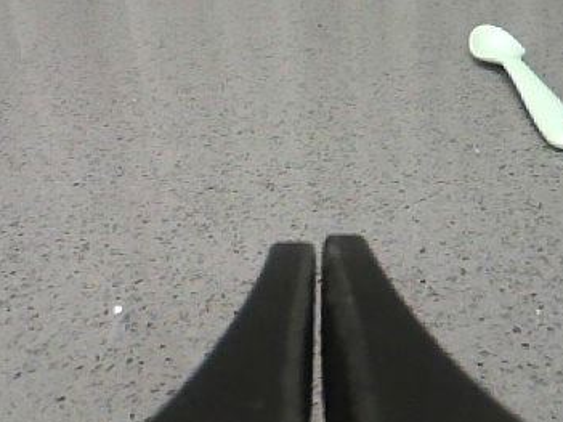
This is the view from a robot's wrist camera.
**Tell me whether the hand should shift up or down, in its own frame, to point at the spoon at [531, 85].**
down

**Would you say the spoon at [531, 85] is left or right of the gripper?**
right

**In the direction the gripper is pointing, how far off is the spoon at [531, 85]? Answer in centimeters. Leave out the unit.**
31.6

